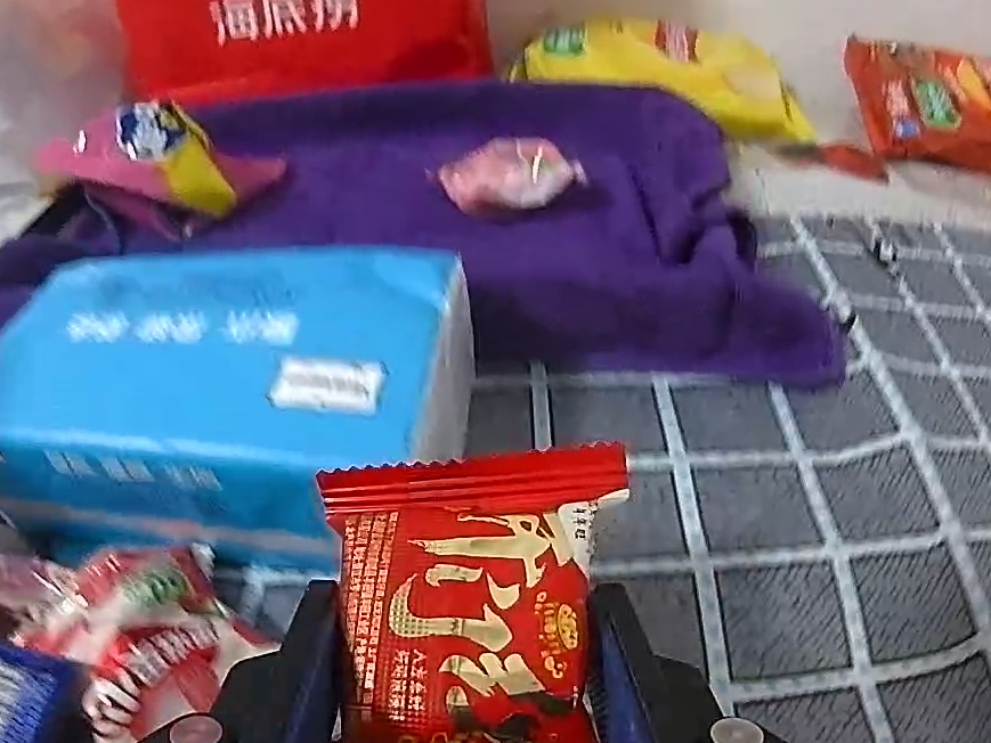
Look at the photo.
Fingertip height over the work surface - 4.8 centimeters
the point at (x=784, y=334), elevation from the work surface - 1.7 centimeters
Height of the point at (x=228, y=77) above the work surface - 5.2 centimeters
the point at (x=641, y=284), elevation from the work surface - 3.5 centimeters
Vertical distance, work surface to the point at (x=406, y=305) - 5.6 centimeters
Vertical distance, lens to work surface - 16.6 centimeters
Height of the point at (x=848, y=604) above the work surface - 0.0 centimeters
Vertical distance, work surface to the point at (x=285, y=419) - 5.3 centimeters
